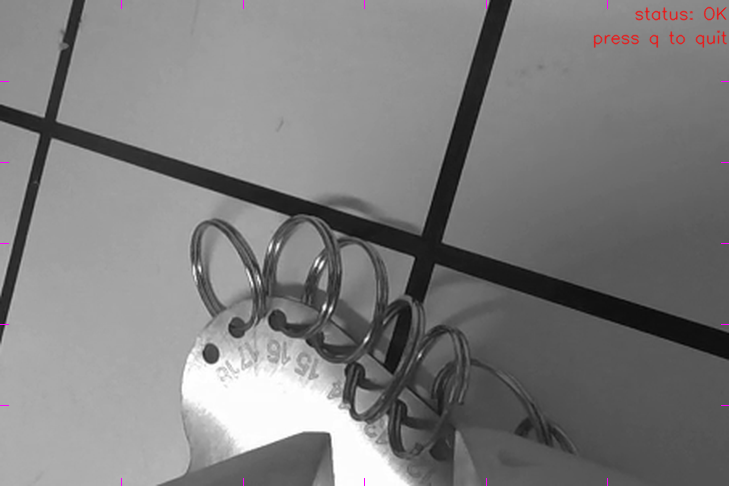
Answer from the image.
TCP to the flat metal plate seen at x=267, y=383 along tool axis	31 mm.
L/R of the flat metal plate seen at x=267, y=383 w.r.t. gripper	Left.
